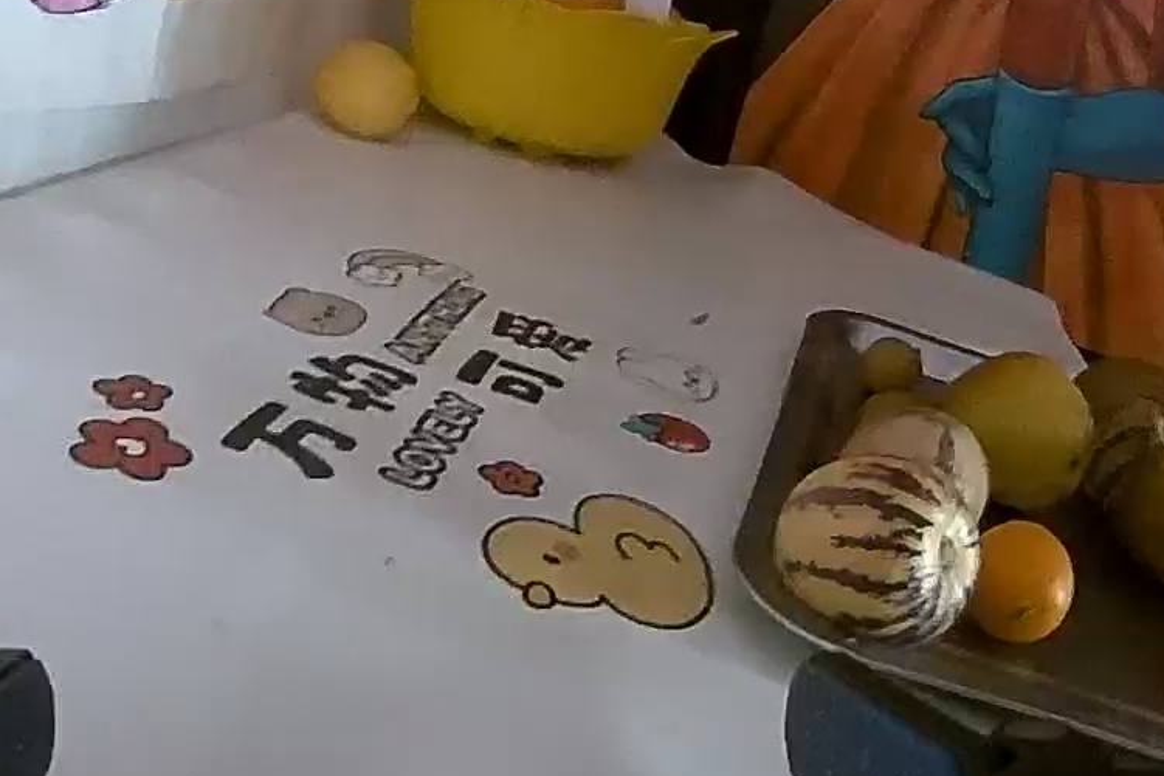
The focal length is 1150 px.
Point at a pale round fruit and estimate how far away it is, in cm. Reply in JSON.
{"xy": [361, 89], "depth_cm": 62.2}
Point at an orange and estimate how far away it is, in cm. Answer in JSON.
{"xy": [1025, 570], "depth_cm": 28.3}
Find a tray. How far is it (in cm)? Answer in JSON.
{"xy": [1110, 676], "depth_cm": 28.6}
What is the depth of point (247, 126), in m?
0.602
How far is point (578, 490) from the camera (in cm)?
32.6
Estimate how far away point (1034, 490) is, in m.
0.358
